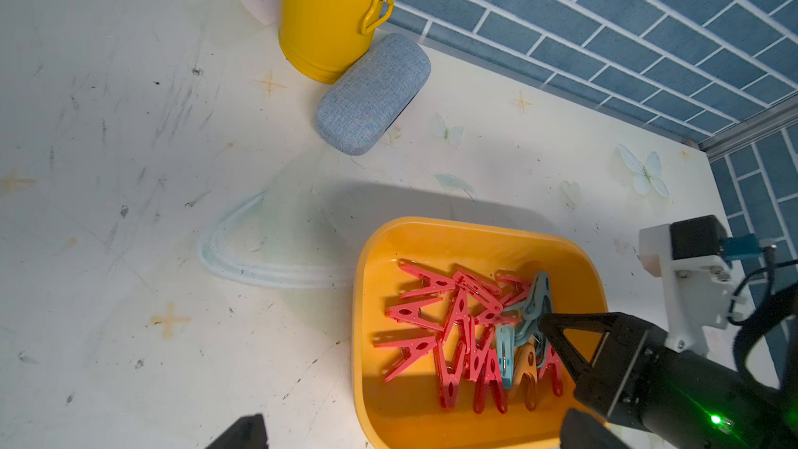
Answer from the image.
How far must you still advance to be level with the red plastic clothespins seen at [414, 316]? 164 millimetres.
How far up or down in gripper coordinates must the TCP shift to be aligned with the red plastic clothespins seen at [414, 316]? 103 millimetres down.
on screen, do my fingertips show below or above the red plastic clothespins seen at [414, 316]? Below.
